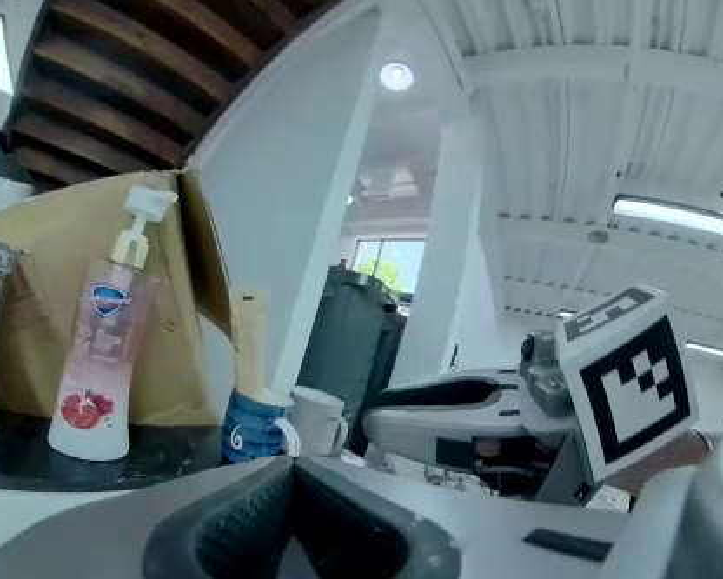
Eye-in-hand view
[request] Find the distance between the cup located at (256,423) and the camera.
(A) 22.8 centimetres (B) 44.3 centimetres (C) 11.7 centimetres
[reply] (A) 22.8 centimetres
[request] whats closer to the camera point (334,284) or point (98,169)
(A) point (334,284) (B) point (98,169)
[reply] (A) point (334,284)
[request] What's the range from the camera to the toothbrush located at (249,343)?
(A) 43.1 centimetres (B) 142.8 centimetres (C) 78.5 centimetres (D) 23.7 centimetres
[reply] (D) 23.7 centimetres
[request] Can you estimate how far the cup located at (256,423) is from the toothbrush located at (249,343)?
(A) 13.8 centimetres (B) 22.4 centimetres (C) 8.5 centimetres (D) 5.2 centimetres
[reply] (C) 8.5 centimetres
